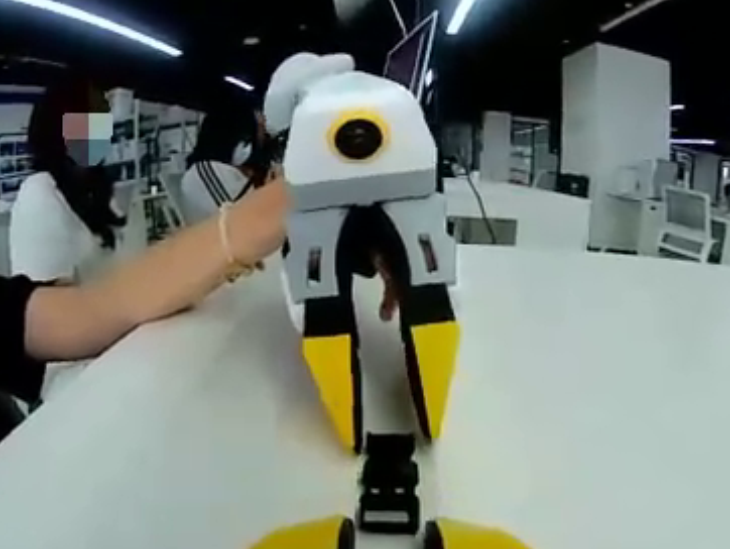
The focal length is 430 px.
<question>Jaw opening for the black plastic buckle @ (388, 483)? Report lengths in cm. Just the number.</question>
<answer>2</answer>
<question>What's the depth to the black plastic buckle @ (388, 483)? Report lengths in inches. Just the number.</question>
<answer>6</answer>
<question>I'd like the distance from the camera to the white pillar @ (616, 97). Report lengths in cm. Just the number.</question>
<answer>393</answer>
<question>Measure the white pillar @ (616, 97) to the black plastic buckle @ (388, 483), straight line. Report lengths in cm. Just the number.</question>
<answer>540</answer>
